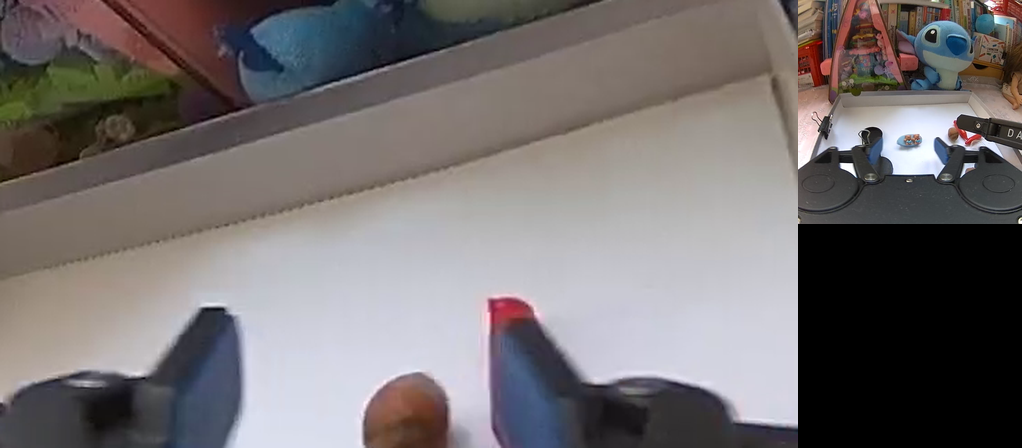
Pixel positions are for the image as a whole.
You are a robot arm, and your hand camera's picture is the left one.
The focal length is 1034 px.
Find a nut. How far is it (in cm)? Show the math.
Pixel: (407, 423)
Endpoints: (362, 432), (450, 432)
Size in the image = 450 − 362 = 88 px
Physical size ≈ 1.7 cm
Distance = focal length × physical size ÷ size in the image = 1034 × 1.7 ÷ 88 = 20.0 cm
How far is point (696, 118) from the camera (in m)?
0.25
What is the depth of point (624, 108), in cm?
25.9
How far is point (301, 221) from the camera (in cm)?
28.7
